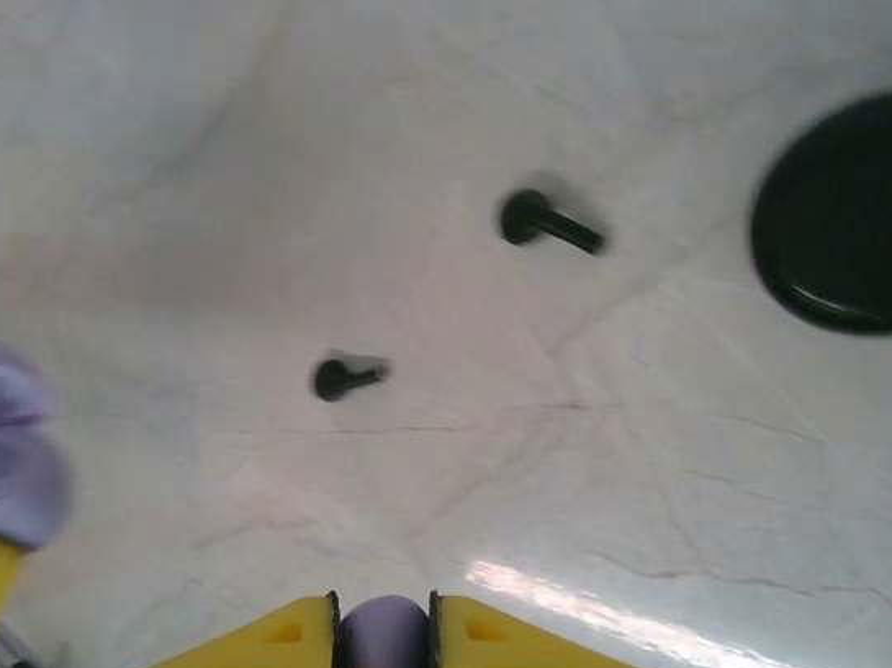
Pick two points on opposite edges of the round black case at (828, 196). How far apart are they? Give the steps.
True size ~ 4.3 cm
Opposite edges: (828, 117), (828, 323)
Size in the image = 323 - 117 = 206 px
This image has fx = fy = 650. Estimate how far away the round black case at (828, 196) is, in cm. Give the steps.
Depth = focal length * true size / size in the image = 650 * 4.3 / 206 = 13.6 cm
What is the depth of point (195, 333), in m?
0.316
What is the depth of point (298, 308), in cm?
26.6
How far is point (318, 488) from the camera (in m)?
0.272
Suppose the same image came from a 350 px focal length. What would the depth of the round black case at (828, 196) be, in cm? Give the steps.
Depth = focal length * true size / size in the image = 350 * 4.3 / 206 = 7.3 cm
